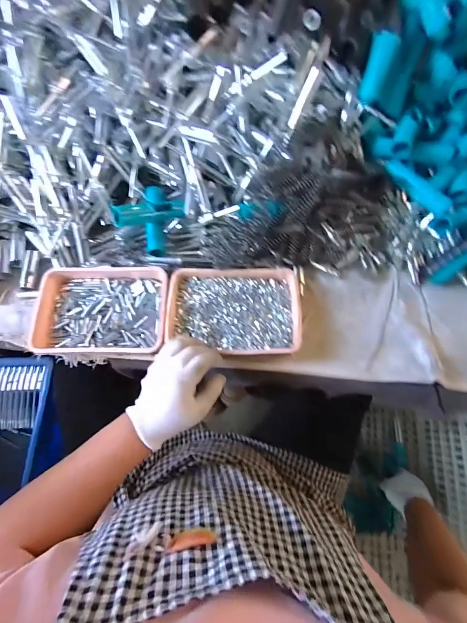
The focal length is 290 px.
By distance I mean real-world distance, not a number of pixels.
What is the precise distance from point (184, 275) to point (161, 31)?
0.395 meters

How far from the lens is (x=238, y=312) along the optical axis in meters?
0.466

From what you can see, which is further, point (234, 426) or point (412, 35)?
point (234, 426)

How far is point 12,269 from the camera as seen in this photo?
0.516 metres

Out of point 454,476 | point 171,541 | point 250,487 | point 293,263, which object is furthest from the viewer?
point 454,476

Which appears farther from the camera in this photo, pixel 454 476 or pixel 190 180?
pixel 454 476

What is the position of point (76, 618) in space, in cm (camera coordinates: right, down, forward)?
(-9.4, 18.4, 17.7)

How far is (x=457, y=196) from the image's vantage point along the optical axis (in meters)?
0.512

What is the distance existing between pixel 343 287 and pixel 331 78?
330 millimetres

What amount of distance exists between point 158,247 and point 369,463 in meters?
0.944

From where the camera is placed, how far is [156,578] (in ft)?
0.688

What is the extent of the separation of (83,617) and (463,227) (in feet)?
2.162

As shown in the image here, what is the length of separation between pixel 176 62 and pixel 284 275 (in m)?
0.370

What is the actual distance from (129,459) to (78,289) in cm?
28.0

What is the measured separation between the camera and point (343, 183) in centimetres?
48.1

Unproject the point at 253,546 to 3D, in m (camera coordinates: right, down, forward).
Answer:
(0.016, 0.186, 0.234)

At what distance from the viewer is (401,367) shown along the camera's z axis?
1.471 feet

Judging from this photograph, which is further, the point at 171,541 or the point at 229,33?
the point at 229,33

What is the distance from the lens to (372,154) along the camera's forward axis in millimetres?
521

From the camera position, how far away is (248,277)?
486 mm

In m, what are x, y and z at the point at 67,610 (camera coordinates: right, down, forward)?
(-0.102, 0.184, 0.181)

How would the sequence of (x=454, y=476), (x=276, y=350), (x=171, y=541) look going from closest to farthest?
(x=171, y=541), (x=276, y=350), (x=454, y=476)

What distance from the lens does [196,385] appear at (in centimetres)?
35.6
